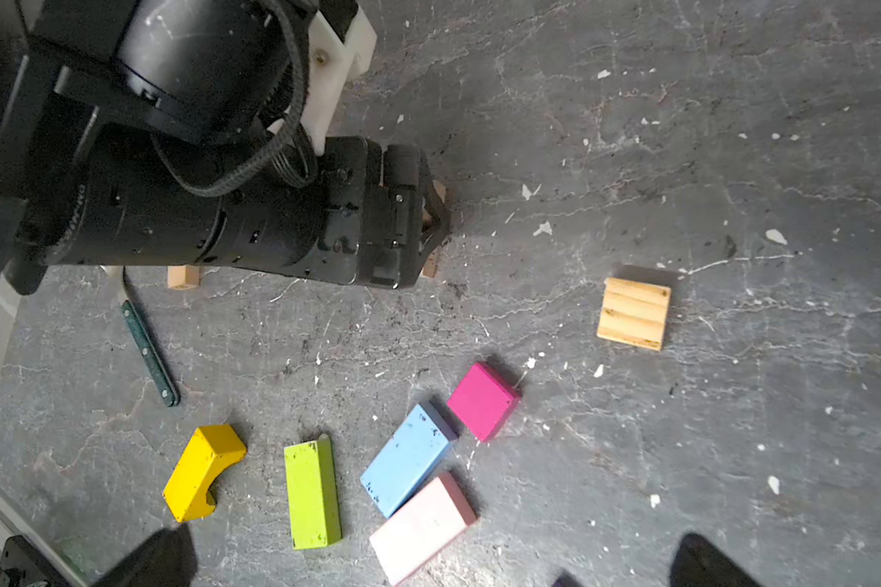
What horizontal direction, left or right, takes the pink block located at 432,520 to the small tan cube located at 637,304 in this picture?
Right.
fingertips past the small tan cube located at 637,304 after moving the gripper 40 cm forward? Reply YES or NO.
YES.
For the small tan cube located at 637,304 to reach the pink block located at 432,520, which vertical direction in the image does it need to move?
Down.
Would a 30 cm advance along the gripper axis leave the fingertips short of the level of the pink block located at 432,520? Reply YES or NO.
NO.
